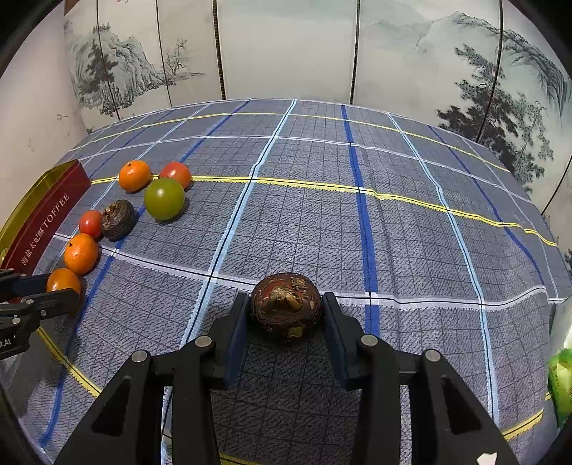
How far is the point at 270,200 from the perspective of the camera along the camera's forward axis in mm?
185

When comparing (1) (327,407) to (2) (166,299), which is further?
(2) (166,299)

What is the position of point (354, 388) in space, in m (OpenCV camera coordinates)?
(0.025, 0.052, 0.063)

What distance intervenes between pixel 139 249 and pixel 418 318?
0.21 metres

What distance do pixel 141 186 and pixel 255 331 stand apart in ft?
0.66

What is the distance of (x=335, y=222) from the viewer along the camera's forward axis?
0.548 ft

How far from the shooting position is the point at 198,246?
155mm

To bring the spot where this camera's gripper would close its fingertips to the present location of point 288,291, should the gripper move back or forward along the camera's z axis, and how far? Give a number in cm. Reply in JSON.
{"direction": "back", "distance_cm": 2.6}

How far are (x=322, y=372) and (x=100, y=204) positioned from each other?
29.2 centimetres

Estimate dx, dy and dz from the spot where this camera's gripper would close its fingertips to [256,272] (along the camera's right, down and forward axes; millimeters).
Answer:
(-19, -17, 11)

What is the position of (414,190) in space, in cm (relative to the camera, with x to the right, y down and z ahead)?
(13.7, -5.6, 19.7)

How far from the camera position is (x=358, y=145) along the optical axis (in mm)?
258

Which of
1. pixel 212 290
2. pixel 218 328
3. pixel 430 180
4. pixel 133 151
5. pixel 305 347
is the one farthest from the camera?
pixel 133 151

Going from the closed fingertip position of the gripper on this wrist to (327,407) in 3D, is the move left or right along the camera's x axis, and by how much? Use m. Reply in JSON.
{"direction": "right", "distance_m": 0.021}

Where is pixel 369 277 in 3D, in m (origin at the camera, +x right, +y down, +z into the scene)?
(0.056, 0.022, 0.135)

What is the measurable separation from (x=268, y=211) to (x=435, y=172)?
0.23m

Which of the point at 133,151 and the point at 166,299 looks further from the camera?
the point at 133,151

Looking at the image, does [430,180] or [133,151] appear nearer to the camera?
[430,180]

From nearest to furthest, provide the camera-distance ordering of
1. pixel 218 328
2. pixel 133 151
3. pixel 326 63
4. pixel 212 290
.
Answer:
pixel 218 328 → pixel 212 290 → pixel 133 151 → pixel 326 63

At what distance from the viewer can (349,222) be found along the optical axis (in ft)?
0.55

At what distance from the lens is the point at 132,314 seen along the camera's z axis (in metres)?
0.12

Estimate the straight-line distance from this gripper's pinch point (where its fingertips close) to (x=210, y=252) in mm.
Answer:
66

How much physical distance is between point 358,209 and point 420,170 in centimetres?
13.5

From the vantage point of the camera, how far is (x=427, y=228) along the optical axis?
0.16m

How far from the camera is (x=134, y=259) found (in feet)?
0.48

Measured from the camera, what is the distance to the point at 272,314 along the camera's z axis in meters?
0.10

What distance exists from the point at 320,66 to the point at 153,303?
80.9 centimetres
